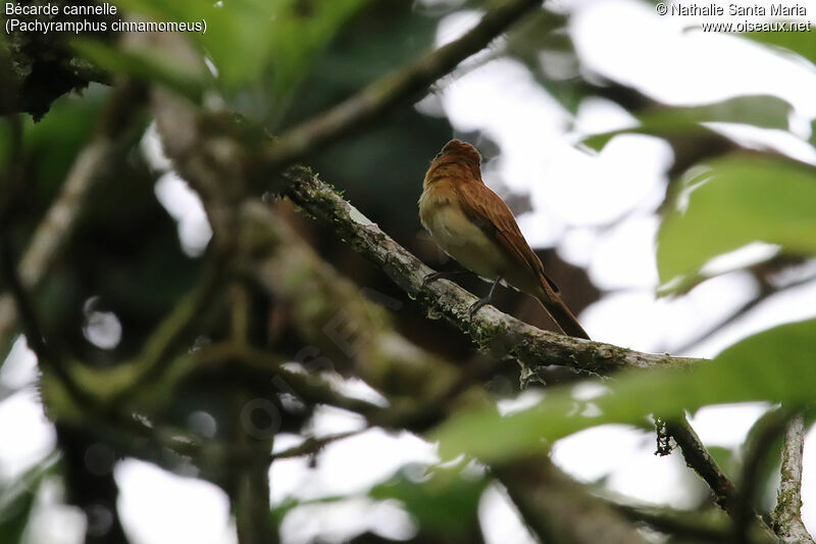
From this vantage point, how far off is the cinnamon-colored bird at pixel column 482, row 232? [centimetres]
Estimated at 75.4 centimetres.

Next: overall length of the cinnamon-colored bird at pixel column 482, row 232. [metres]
0.135 metres.

